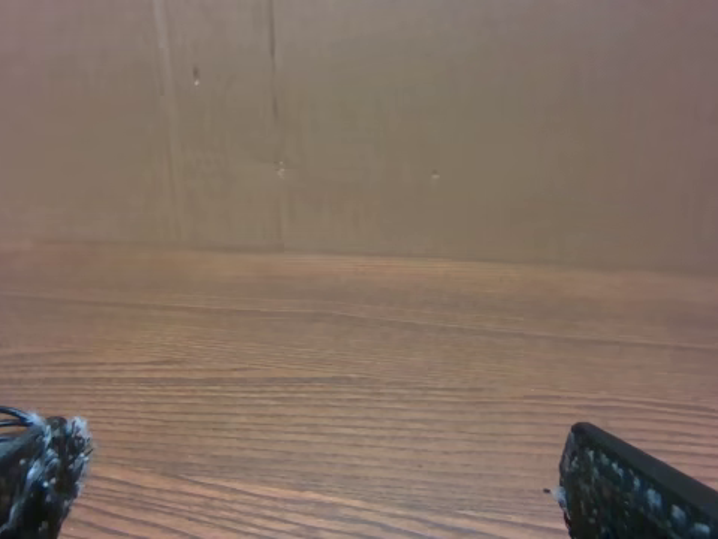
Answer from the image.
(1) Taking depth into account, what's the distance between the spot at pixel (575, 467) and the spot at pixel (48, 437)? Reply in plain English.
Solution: The distance separating the spot at pixel (575, 467) and the spot at pixel (48, 437) is roughly 3.7in.
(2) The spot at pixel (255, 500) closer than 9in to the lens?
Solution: No
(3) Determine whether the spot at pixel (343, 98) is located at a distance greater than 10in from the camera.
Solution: Yes
